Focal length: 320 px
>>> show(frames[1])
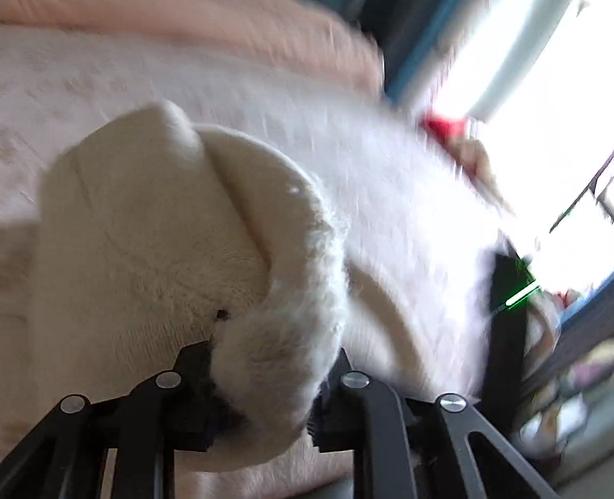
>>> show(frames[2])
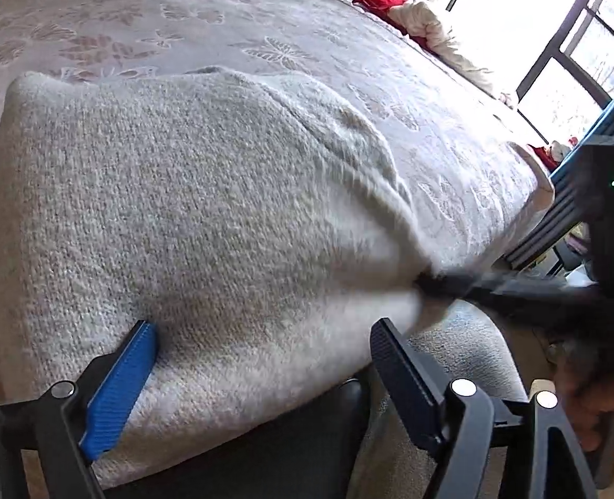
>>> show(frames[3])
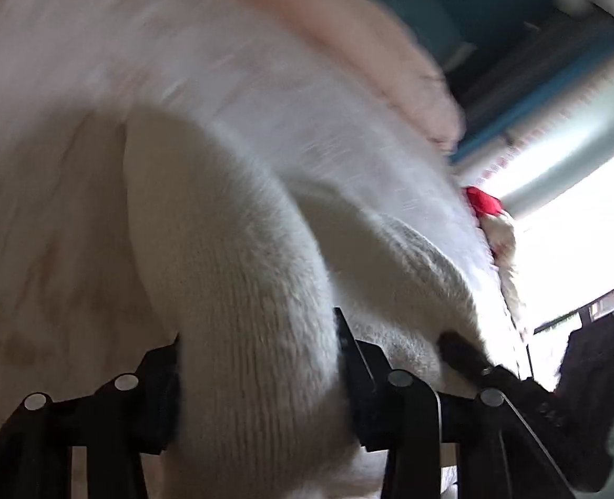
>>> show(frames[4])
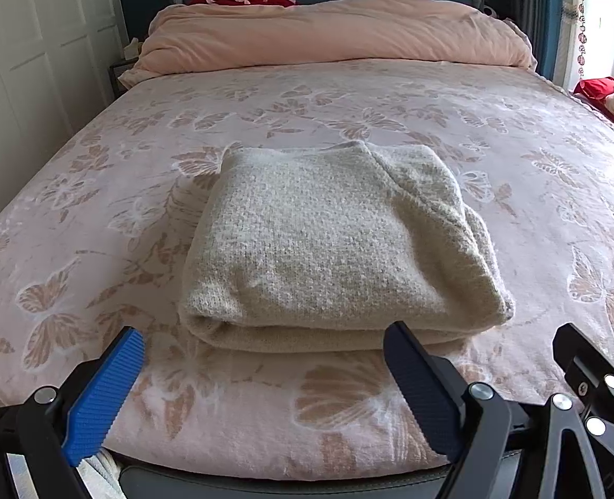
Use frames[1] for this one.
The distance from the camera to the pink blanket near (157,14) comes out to 670 mm.
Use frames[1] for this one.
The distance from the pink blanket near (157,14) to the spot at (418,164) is 879 mm.
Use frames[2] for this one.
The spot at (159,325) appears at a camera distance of 103 mm.
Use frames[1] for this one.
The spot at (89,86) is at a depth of 399 mm.
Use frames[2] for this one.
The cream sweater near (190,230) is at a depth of 115 mm.
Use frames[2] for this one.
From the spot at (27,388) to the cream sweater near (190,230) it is 85 mm.
